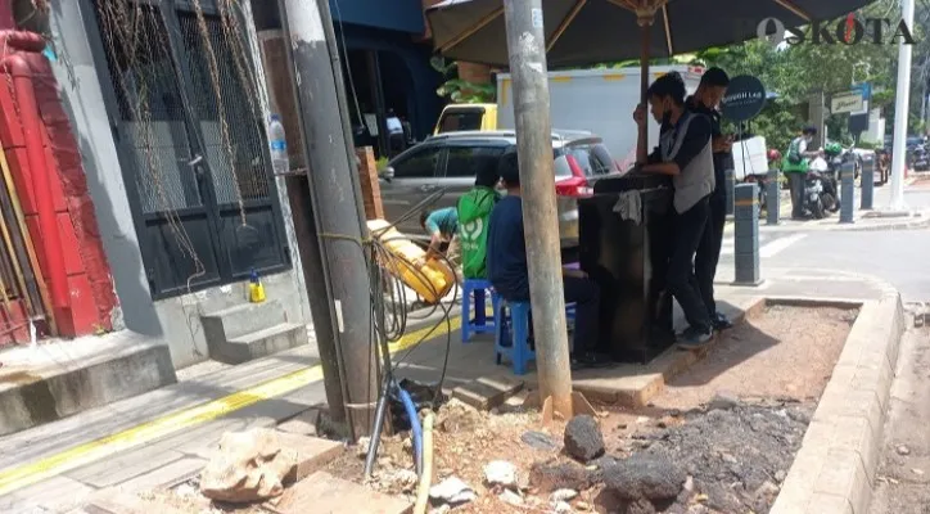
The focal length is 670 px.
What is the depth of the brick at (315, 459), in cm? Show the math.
Edges: (283, 444), (344, 444)
True span ≈ 31.6 cm
Span in pixels = 344 - 283 = 61 px
Distance = focal length · true span / span in pixels = 670 · 31.6 / 61 = 347.1 cm
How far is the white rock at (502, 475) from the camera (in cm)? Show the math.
Edges: (483, 473), (517, 473)
True span ≈ 16.1 cm
Span in pixels = 517 - 483 = 34 px
Distance = focal length · true span / span in pixels = 670 · 16.1 / 34 = 317.3 cm
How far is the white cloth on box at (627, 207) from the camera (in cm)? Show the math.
Edges: (636, 189), (636, 224)
True span ≈ 22.1 cm
Span in pixels = 224 - 189 = 35 px
Distance = focal length · true span / span in pixels = 670 · 22.1 / 35 = 423.1 cm
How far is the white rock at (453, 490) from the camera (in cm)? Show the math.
Edges: (430, 499), (472, 488)
True span ≈ 20.2 cm
Span in pixels = √((472 - 430)² + (499 - 488)²) = 43 px
Distance = focal length · true span / span in pixels = 670 · 20.2 / 43 = 314.7 cm
